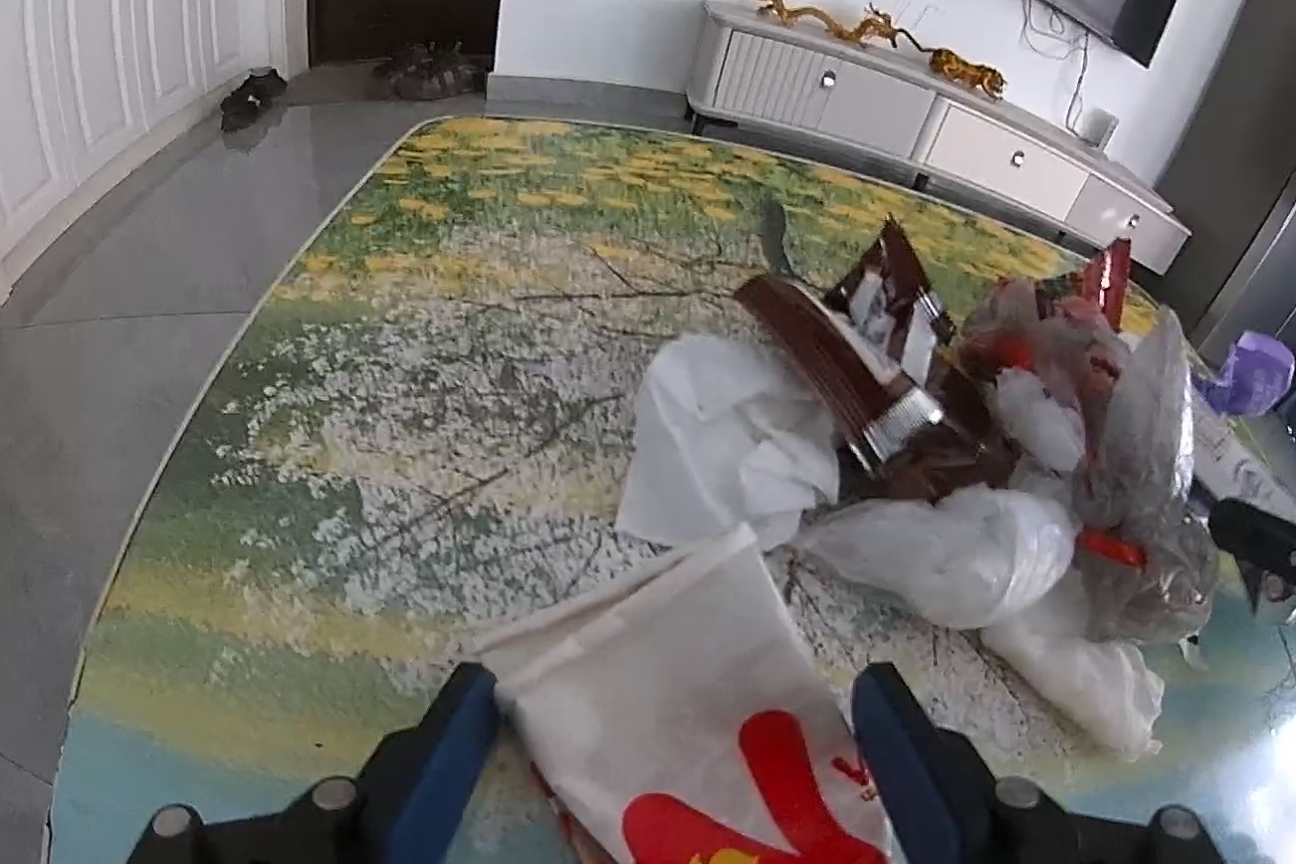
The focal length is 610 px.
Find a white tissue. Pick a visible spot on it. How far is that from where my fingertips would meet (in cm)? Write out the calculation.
Where the fingertips would meet: at (676, 668), depth ≈ 13.1 cm
White tissue: at (733, 433), depth ≈ 15.0 cm
Forward = object depth - fingertip depth = 15.0 - 13.1 = 1.9 cm
Right of the fingertips ≈ 1.4 cm
Down from the fingertips ≈ -5.3 cm
Straight-line distance = √(forward² + right² + down²) = √(1.9² + 1.4² + (-5.3)²) = 5.8 cm
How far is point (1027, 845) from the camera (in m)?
0.059
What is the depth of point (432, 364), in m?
0.177
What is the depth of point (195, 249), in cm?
90.2
